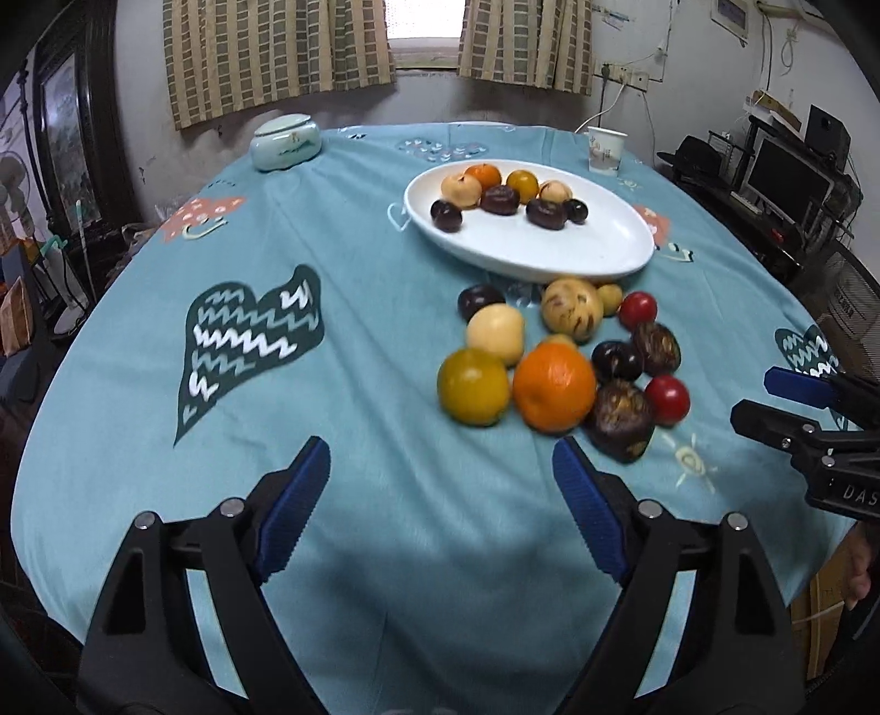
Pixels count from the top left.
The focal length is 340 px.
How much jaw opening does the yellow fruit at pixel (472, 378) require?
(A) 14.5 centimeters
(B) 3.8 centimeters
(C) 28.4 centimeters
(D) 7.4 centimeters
B
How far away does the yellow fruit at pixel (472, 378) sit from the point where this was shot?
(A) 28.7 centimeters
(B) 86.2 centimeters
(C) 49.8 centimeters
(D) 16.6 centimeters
D
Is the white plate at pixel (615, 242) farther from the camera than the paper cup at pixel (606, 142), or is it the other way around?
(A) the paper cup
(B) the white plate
A
